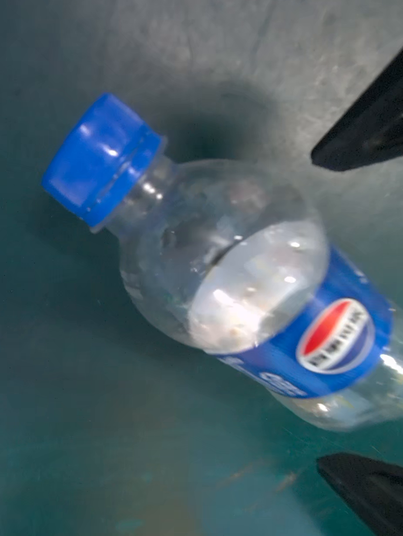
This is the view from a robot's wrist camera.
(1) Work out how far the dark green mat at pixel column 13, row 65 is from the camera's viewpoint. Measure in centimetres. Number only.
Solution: 10.0
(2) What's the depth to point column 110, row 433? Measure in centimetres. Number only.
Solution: 15.3
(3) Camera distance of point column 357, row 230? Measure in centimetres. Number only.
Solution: 15.9
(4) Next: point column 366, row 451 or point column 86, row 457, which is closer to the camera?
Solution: point column 86, row 457
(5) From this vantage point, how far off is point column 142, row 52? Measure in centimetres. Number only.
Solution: 11.1
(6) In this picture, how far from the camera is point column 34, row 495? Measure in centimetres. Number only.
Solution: 15.1
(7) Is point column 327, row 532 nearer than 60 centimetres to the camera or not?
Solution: Yep
